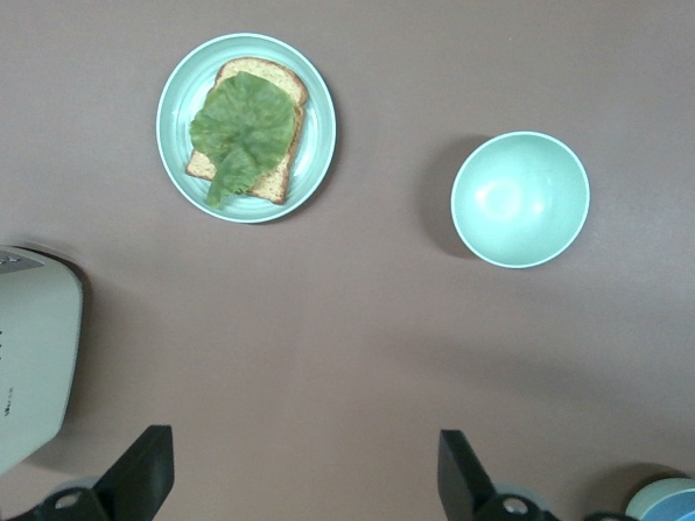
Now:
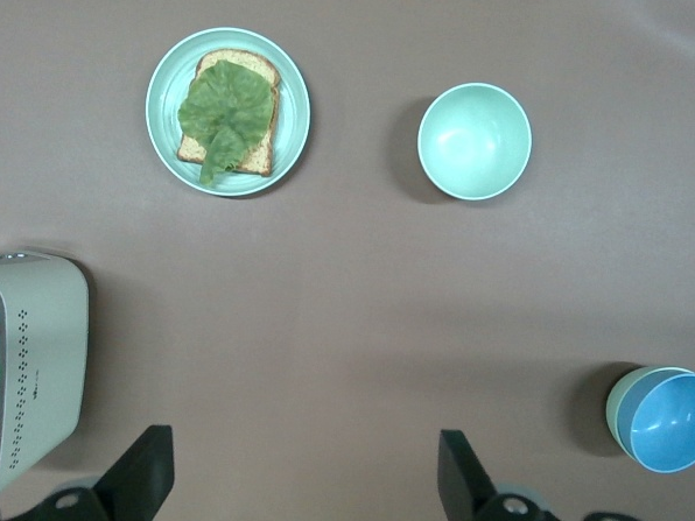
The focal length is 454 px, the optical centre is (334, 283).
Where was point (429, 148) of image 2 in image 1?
[465, 200]
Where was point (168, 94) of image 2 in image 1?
[184, 101]
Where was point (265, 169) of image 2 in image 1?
[277, 198]
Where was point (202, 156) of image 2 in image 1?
[211, 175]
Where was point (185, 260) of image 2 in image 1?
[185, 280]
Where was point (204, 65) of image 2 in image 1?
[225, 74]
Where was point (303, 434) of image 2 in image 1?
[286, 477]
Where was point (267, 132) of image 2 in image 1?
[285, 157]
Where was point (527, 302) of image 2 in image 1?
[553, 381]
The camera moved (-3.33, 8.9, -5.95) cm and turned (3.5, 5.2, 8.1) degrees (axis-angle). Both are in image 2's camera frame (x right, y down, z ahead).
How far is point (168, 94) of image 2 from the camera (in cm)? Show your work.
In image 1: (184, 101)
Lens distortion: small
Corrected for the turn = (184, 101) rotated by (-3.5, -5.2, -8.1) degrees = (118, 152)
Parallax in y = 152 - 94 = 58 px
Pixels from centre = 152 - 283 = -131 px
Depth = (focal length * move down - pixels from centre * move ahead) / parallax = (454 * 8.9 - (-131) * (-5.95)) / 58 = (4040.6 - 779.45) / 58 = 3261.15 / 58 = 56.2 cm
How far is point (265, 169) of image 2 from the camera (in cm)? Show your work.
In image 1: (277, 198)
Lens distortion: small
Corrected for the turn = (277, 198) rotated by (-3.5, -5.2, -8.1) degrees = (226, 237)
Parallax in y = 237 - 169 = 68 px
Pixels from centre = 237 - 283 = -46 px
Depth = (focal length * move down - pixels from centre * move ahead) / parallax = (454 * 8.9 - (-46) * (-5.95)) / 68 = (4040.6 - 273.7) / 68 = 3766.9 / 68 = 55.4 cm
